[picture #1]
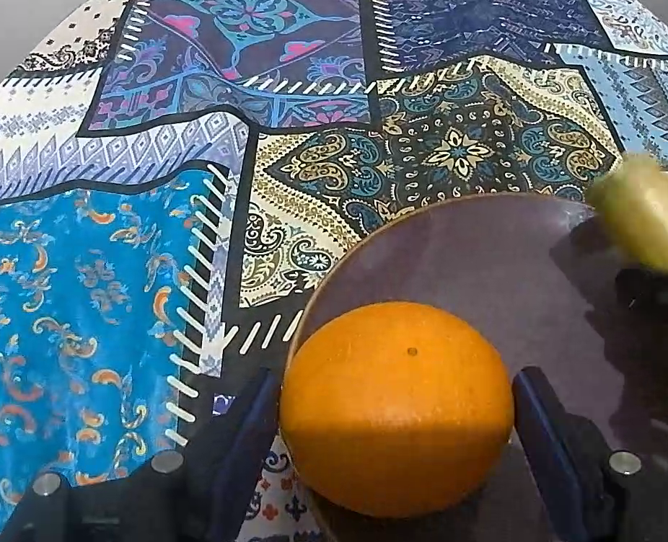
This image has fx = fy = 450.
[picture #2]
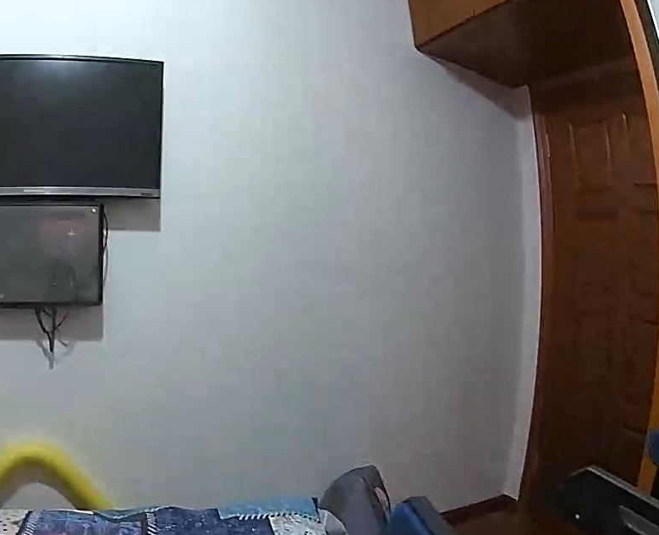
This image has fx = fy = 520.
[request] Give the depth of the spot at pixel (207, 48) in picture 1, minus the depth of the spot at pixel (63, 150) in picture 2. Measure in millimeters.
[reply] -1018
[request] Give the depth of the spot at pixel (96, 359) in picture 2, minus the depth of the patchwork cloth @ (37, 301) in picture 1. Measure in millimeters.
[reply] 1198
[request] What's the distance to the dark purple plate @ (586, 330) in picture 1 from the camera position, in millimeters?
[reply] 158
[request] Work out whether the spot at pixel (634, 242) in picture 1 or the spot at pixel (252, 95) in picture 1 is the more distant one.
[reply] spot at pixel (252, 95) in picture 1
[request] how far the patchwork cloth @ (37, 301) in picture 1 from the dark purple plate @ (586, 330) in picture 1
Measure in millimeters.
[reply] 238
